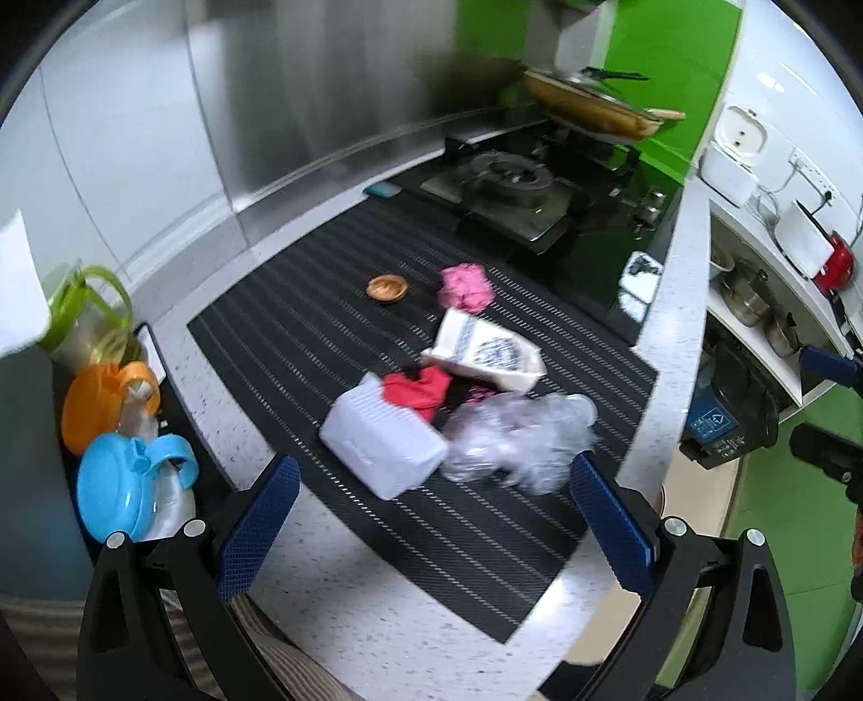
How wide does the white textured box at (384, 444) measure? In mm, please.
76 mm.
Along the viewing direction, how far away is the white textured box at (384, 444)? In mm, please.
192 mm.
